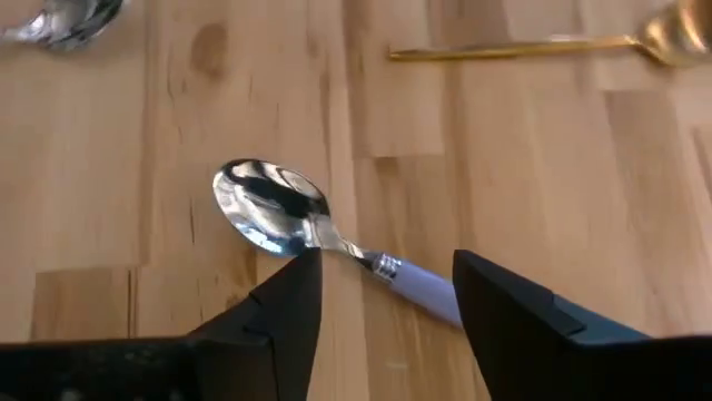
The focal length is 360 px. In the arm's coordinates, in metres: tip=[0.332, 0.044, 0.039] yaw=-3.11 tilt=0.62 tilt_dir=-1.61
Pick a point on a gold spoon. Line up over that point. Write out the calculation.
Gold spoon: pixel (673, 38)
Where the gripper would land: (382, 271)
Offset right in the picture ≈ 0.156 m
Offset up in the picture ≈ 0.122 m
Picture right, in the arm's axes = (cos(yaw), sin(yaw)) = (cos(-3.11), sin(-3.11)) = (-1.000, -0.032)
Picture up, in the arm's axes = (-sin(yaw), cos(yaw)) = (0.032, -1.000)
Move = offset right × picture right + offset up × picture up = 0.156 × (-1.000, -0.032) + 0.122 × (0.032, -1.000) = (-0.152, -0.127) m
Goal = tip + move = (0.332, 0.044) + (-0.152, -0.127) = (0.180, -0.083) m
Distance to move = √((-0.152)² + (-0.127)²) = 0.198 m
Lined up already (within 0.02 m)? 0.198 ≥ 0.02, so no
